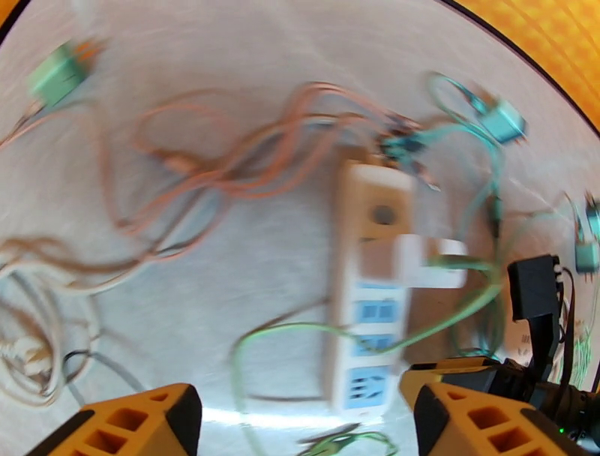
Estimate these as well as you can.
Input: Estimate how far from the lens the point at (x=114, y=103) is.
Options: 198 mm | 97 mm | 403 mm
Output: 198 mm
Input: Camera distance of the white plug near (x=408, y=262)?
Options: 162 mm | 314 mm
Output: 162 mm
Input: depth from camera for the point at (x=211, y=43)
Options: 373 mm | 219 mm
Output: 219 mm
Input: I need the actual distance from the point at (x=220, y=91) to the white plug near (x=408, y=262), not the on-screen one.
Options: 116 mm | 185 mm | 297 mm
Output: 185 mm
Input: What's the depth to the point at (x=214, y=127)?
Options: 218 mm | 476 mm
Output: 218 mm
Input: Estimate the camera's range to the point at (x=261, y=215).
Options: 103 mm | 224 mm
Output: 224 mm
